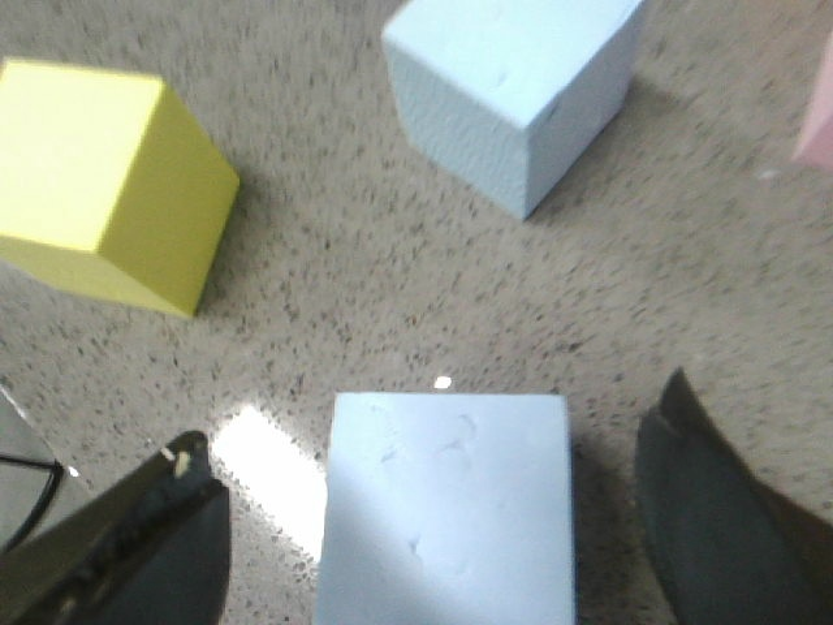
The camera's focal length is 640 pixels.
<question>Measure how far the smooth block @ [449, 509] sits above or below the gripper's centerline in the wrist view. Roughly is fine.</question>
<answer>3 centimeters down.</answer>
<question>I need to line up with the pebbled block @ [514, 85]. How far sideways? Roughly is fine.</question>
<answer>3 centimeters to the right.</answer>
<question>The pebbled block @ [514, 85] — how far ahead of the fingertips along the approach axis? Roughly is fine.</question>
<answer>10 centimeters.</answer>
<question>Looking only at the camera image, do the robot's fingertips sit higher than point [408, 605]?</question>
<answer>Yes.</answer>
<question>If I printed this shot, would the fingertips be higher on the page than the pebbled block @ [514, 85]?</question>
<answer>No.</answer>
